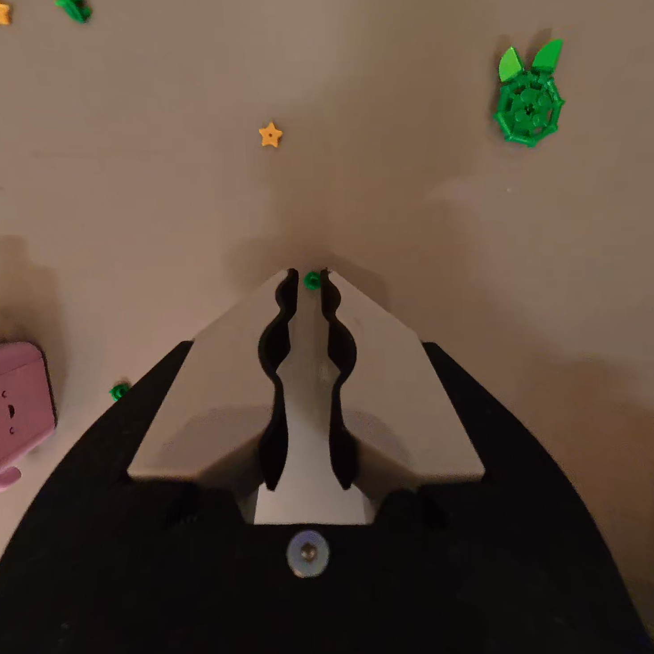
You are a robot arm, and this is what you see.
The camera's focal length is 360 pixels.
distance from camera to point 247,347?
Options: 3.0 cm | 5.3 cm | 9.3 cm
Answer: 9.3 cm
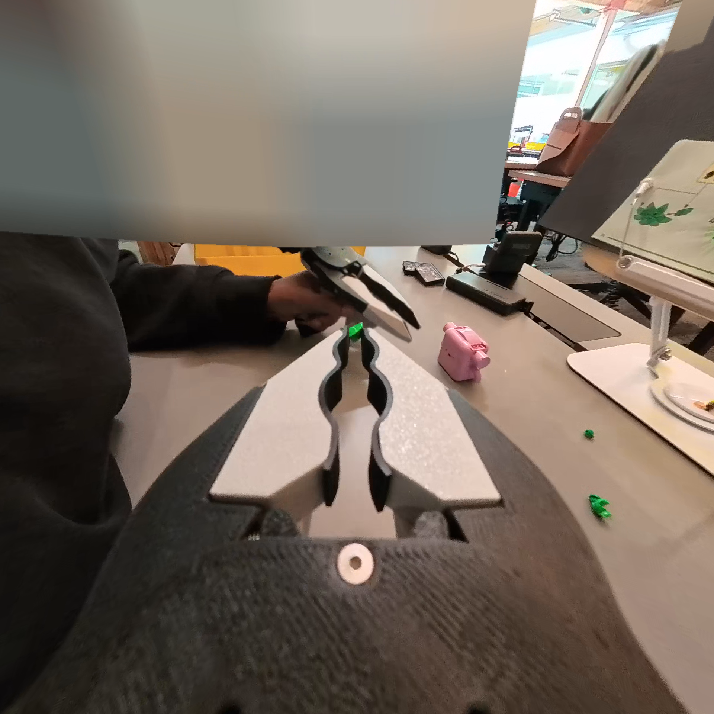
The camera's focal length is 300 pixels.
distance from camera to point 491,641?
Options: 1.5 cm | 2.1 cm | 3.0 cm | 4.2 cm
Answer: 4.2 cm
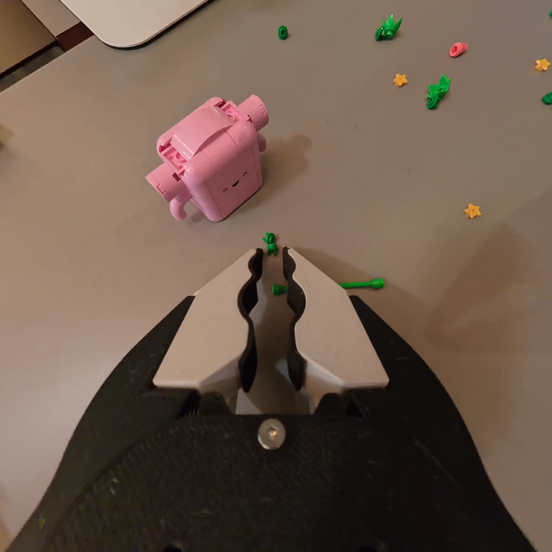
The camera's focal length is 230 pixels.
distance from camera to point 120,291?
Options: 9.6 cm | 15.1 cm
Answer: 15.1 cm
